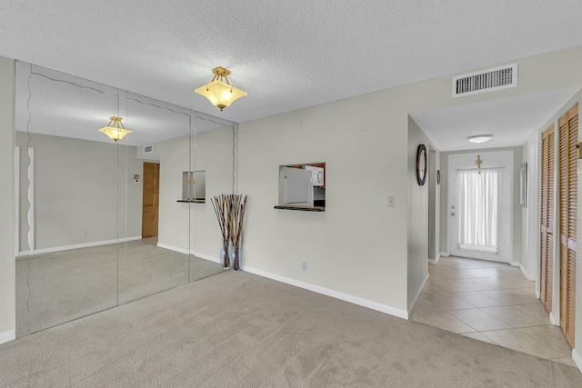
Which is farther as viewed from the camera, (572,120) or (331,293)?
(331,293)

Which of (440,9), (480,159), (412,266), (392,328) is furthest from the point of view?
(480,159)

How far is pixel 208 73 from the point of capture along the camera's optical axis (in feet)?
7.81

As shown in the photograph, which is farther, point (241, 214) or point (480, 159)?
point (480, 159)

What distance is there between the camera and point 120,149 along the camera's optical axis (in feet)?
9.30

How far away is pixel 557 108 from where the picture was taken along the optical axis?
7.66ft

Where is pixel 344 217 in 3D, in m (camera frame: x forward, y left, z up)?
(3.01, -0.62, -0.28)

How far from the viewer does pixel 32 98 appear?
89.4 inches

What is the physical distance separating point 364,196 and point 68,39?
9.40 feet

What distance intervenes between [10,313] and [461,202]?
250 inches

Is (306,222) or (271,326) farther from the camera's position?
(306,222)

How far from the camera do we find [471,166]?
4.87m

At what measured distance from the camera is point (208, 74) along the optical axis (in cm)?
240

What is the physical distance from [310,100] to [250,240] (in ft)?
7.16

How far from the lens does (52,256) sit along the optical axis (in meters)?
2.40

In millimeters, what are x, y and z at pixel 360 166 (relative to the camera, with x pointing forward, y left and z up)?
(2895, -782, 307)

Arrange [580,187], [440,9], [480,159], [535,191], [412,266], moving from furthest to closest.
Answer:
[480,159], [535,191], [412,266], [580,187], [440,9]

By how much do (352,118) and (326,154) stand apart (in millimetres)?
508

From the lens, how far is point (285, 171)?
3688mm

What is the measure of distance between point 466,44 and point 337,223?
6.57ft

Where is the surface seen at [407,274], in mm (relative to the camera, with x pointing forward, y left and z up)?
(2625, -1191, -825)

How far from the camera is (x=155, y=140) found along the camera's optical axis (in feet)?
10.4

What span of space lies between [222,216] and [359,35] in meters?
3.01
